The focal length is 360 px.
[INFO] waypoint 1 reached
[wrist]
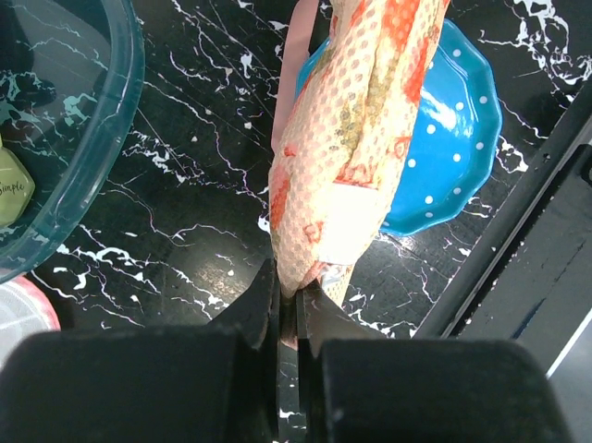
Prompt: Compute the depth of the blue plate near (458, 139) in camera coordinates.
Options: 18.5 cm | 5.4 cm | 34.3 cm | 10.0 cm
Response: 34.3 cm

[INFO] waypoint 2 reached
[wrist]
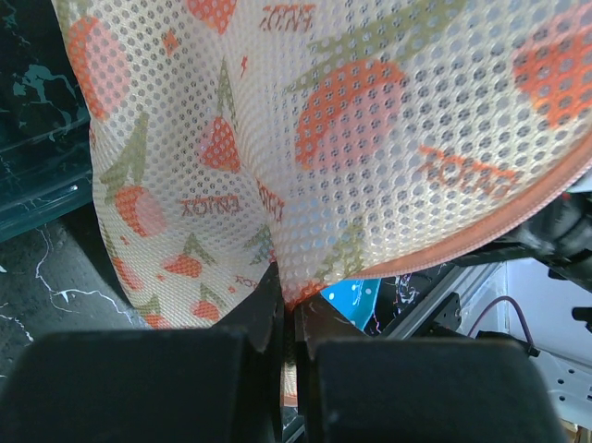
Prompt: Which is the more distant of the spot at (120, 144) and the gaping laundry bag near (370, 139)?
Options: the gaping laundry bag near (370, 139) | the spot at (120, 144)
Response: the spot at (120, 144)

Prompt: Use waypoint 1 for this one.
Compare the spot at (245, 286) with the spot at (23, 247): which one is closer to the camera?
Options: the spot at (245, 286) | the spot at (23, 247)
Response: the spot at (23, 247)

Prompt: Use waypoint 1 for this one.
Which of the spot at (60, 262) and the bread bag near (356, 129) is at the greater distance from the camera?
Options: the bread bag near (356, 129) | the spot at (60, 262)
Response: the spot at (60, 262)

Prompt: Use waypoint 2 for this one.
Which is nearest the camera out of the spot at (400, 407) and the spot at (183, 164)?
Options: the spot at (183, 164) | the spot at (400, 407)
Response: the spot at (400, 407)

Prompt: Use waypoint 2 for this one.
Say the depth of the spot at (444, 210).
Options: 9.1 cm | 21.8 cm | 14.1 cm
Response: 9.1 cm

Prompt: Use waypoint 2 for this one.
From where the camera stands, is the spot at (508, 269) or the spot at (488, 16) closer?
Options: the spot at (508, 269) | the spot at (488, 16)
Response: the spot at (488, 16)

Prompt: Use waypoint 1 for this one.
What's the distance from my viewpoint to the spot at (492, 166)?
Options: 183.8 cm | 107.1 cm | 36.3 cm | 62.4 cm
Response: 36.3 cm

